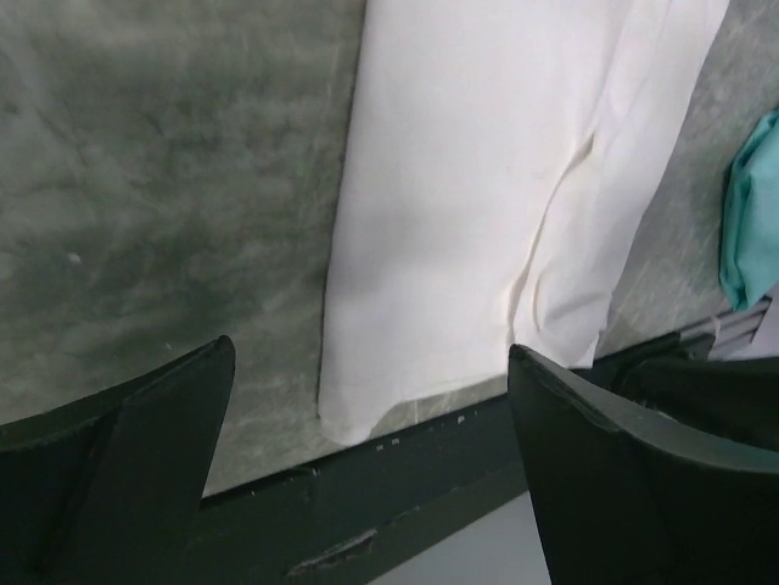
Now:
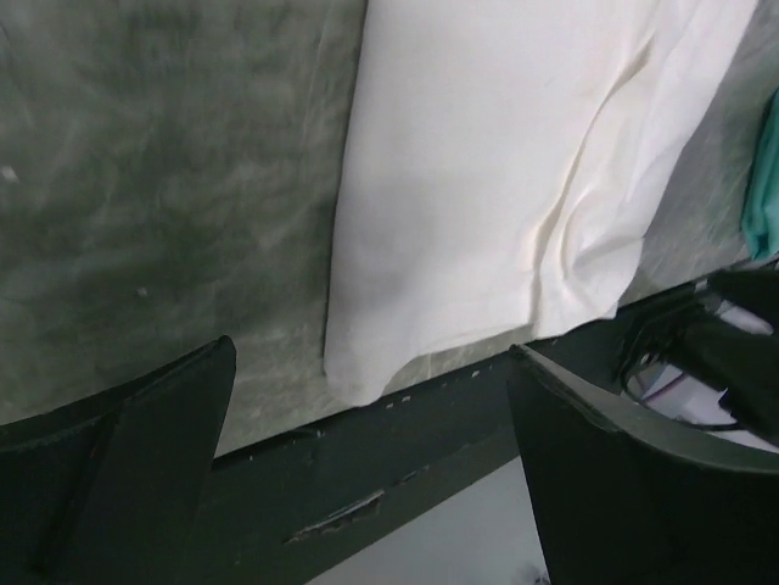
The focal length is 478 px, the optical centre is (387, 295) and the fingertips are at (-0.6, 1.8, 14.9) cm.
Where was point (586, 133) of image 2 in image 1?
[545, 209]
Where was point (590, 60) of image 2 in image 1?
[542, 150]
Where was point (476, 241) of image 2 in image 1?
[454, 299]
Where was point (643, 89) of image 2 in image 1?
[593, 170]
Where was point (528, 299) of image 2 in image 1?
[505, 350]
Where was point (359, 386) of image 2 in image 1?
[348, 427]
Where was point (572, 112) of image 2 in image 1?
[532, 192]
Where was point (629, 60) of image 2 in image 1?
[578, 148]
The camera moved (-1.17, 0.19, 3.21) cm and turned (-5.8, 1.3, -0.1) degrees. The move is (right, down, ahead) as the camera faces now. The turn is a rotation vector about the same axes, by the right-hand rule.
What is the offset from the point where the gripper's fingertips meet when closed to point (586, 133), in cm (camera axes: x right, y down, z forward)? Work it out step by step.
In image 1: (545, 209)
Lens distortion: small
With the camera's turn undone = (545, 209) rotated by (5.8, -1.3, 0.1) degrees = (537, 159)
Parallax in x = 537 - 586 = -49 px
Pixels from centre = 537 - 387 = 150 px
Depth = (focal length * move right - pixels from centre * move ahead) / parallax = (478 * (-1.17) - 150 * 3.21) / (-49) = (-559.26 - 481.5) / (-49) = -1040.76 / (-49) = 21.2 cm
Right of the camera = (x - centre x) * depth / focal length = (586 - 387) * 21.2 / 478 = 8.8 cm
Down from the camera = (y - centre y) * depth / focal length = (133 - 295) * 21.2 / 478 = -7.2 cm
From the fingertips = (right, down, depth) - fingertips = (8.8, -7.2, 21.2) - (-0.6, 1.8, 14.9) = (9.4, -9.0, 6.3) cm
Would closing now pinch that exact spot? no
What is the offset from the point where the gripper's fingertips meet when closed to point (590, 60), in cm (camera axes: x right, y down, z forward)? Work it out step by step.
In image 1: (542, 150)
Lens distortion: small
With the camera's turn undone = (542, 150) rotated by (5.8, -1.3, 0.1) degrees = (536, 97)
Parallax in x = 536 - 590 = -54 px
Pixels from centre = 536 - 387 = 149 px
Depth = (focal length * move right - pixels from centre * move ahead) / parallax = (478 * (-1.17) - 149 * 3.21) / (-54) = (-559.26 - 478.29) / (-54) = -1037.55 / (-54) = 19.2 cm
Right of the camera ≈ 8.3 cm
Down from the camera ≈ -9.6 cm
From the fingertips = (right, down, depth) - fingertips = (8.3, -9.6, 19.2) - (-0.6, 1.8, 14.9) = (8.9, -11.4, 4.3) cm
Would closing now pinch that exact spot? no
